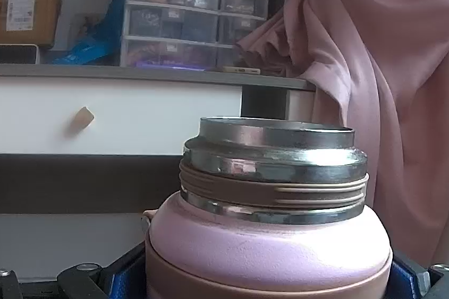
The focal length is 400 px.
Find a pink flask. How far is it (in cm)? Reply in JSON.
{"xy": [269, 257], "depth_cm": 8.6}
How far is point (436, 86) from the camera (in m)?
0.893
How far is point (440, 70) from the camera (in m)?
0.887
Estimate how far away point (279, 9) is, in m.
1.092
